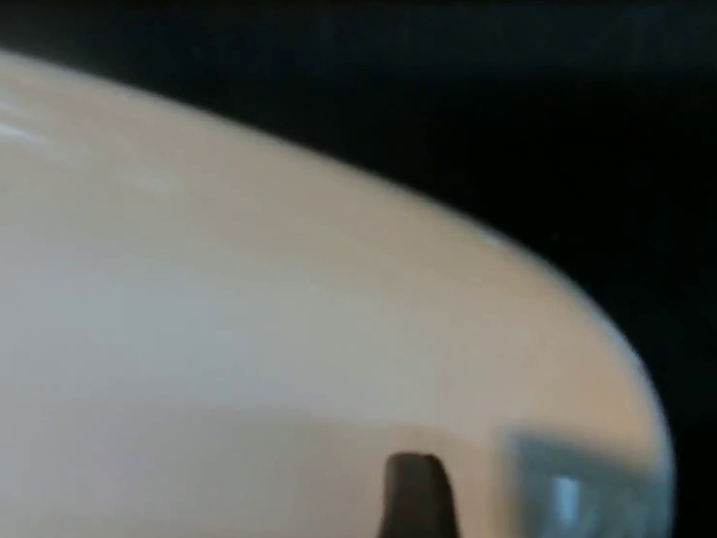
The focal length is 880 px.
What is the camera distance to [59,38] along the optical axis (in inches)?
5.09

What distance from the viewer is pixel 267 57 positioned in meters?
0.123

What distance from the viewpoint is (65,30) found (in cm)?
12.9

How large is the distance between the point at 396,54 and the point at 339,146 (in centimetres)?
1.5

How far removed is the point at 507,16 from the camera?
11.4 cm

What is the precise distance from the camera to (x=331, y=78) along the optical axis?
121 mm

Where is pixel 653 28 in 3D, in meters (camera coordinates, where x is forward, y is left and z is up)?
(0.110, -0.036, 0.029)

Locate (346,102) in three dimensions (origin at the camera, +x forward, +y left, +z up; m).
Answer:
(0.122, 0.002, 0.023)

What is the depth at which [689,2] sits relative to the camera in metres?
0.109

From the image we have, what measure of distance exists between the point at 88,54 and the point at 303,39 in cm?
3.3

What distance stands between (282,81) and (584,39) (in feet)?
0.131

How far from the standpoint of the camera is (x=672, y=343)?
0.120 meters

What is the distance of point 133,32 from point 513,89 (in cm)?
5.4

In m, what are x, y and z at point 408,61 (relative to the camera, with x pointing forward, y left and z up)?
(0.118, -0.007, 0.027)

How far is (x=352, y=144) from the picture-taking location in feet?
0.404

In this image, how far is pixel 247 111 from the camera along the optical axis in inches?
4.95

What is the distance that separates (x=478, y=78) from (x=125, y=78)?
0.167 ft
